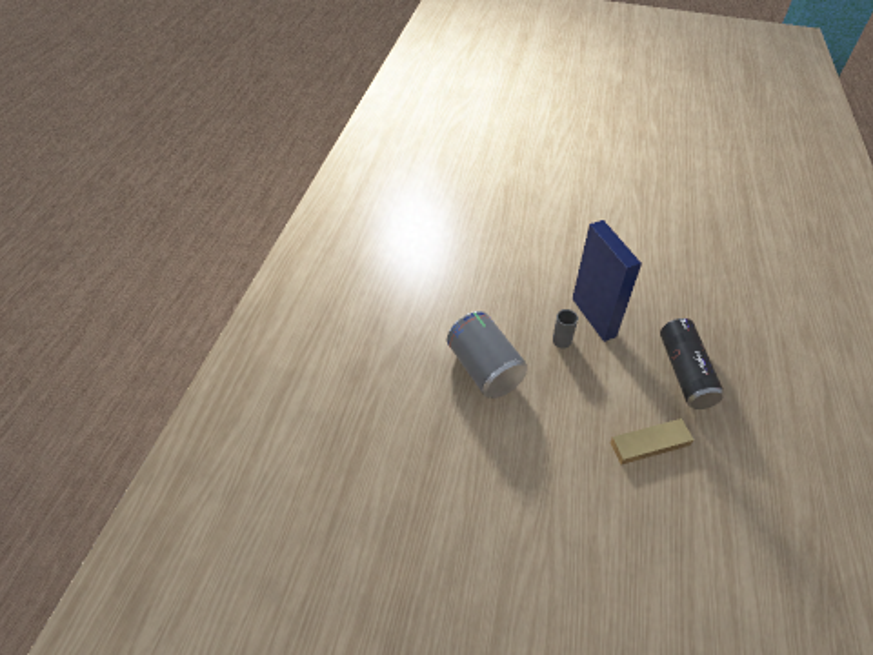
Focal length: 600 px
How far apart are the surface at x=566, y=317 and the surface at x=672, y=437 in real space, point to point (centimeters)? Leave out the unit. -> 23
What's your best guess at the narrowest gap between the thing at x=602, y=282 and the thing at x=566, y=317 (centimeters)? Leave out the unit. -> 4
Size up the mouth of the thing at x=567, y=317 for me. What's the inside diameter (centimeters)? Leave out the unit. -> 3
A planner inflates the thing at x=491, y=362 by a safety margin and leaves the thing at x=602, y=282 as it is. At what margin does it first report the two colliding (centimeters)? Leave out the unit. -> 15
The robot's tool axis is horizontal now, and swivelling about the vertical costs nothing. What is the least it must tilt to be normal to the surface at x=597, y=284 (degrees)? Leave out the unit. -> 0
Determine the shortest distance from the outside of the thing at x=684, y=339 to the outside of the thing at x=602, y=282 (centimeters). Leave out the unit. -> 6
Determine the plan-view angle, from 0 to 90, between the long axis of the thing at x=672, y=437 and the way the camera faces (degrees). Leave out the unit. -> 77
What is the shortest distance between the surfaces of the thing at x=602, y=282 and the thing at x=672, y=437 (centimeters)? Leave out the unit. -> 16
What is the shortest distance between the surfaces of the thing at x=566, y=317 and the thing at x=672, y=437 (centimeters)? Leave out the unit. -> 17
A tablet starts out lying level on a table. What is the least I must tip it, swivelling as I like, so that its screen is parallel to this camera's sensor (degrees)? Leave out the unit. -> 39
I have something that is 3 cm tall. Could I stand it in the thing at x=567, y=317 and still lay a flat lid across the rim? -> yep
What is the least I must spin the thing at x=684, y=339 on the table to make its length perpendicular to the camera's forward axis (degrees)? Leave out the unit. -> 86
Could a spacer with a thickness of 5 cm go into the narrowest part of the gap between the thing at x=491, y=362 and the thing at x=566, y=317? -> yep
